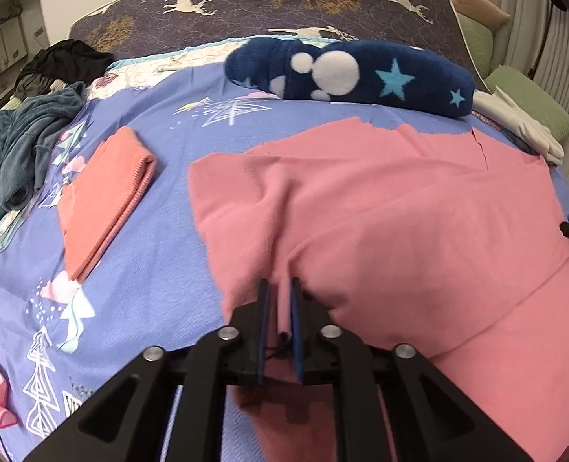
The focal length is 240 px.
The spot at pixel (x=349, y=289) appears at a camera distance of 4.5 inches.
The distance from the camera to the spot at pixel (x=317, y=431) is 3.2 inches.
From the spot at pixel (x=298, y=289) to the spot at pixel (x=451, y=51) it is 49.4 inches.
From the lens, the spot at pixel (x=340, y=37) is about 23.7 inches away.
The depth of the spot at pixel (x=451, y=51) minus the depth of the spot at pixel (x=298, y=289) comes out to 22.0 inches.
The spot at pixel (x=423, y=402) appears at a camera distance of 1.7 inches.
The vector from the spot at pixel (x=349, y=289) to the spot at pixel (x=295, y=344) has a length of 1.8 inches.
